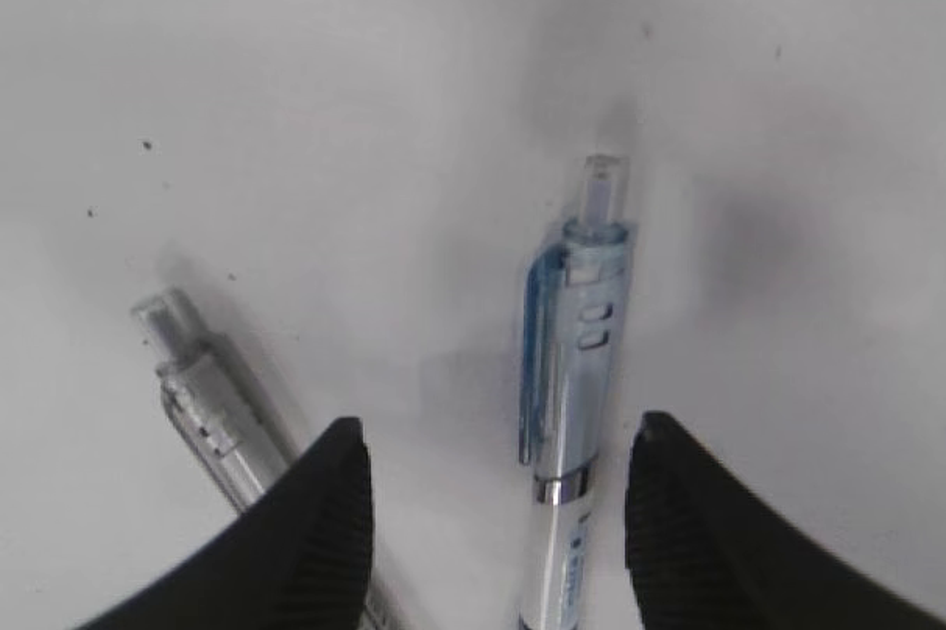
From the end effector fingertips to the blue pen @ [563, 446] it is 20 millimeters.
